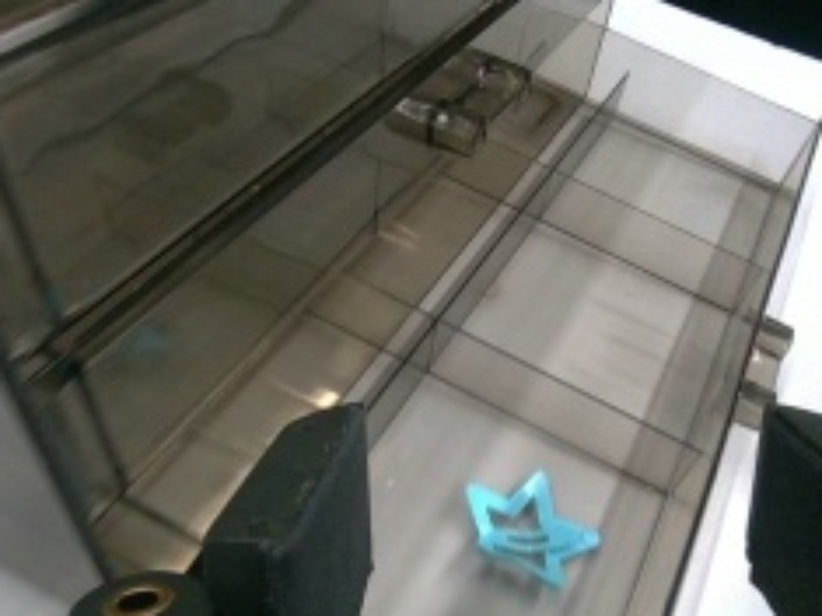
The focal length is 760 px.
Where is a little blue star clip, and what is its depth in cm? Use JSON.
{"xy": [529, 544], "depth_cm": 16.1}
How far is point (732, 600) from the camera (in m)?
0.162
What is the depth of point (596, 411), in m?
0.186
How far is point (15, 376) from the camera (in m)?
0.079
